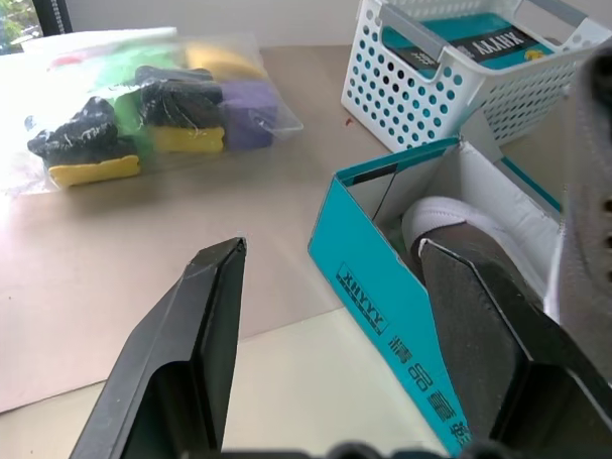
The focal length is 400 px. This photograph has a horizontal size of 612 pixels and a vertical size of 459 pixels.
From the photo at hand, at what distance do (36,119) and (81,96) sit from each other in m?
0.039

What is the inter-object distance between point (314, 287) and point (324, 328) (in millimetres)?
36

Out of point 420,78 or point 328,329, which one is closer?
point 328,329

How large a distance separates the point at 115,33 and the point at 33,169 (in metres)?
0.164

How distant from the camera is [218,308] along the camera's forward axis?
72mm

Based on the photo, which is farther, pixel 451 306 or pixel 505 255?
pixel 505 255

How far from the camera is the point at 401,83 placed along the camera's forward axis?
1.290 ft

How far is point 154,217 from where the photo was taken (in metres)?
0.336

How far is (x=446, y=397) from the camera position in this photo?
248 mm

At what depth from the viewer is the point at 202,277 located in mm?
76

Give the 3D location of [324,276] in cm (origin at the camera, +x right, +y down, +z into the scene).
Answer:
(1.5, 3.9, 32.8)

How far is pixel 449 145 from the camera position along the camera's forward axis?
0.329 m

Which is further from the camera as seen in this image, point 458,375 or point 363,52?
point 363,52

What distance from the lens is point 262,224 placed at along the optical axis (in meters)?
0.352

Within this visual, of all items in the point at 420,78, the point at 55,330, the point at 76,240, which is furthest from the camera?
the point at 420,78

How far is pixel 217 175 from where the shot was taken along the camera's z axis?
383 millimetres

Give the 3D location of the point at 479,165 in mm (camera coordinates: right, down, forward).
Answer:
(140, -52, 324)

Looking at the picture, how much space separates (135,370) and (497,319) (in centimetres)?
6.0

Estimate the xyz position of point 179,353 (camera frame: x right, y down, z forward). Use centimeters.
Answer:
(-2.0, 1.9, 6.2)

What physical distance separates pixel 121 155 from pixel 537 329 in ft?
1.118

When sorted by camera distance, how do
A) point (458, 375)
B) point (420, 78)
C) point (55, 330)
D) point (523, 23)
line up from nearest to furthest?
1. point (458, 375)
2. point (55, 330)
3. point (420, 78)
4. point (523, 23)

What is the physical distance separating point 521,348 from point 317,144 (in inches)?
15.45

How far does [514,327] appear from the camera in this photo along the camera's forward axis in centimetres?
6.5
